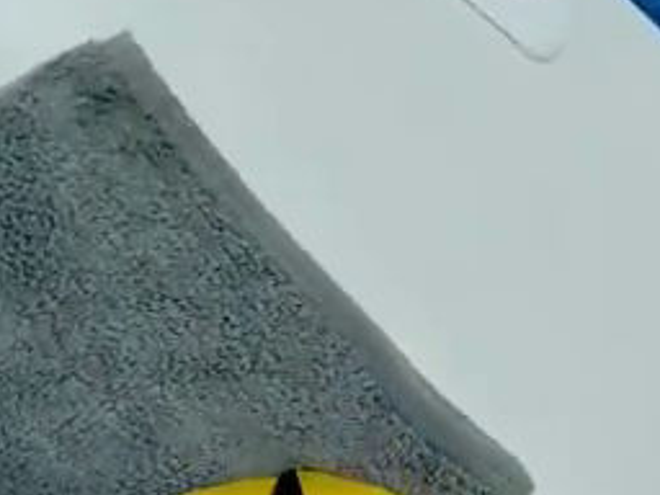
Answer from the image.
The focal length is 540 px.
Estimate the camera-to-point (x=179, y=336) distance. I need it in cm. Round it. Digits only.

11

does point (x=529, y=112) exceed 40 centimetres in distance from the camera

nope

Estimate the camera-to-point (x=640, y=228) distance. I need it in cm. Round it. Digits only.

19

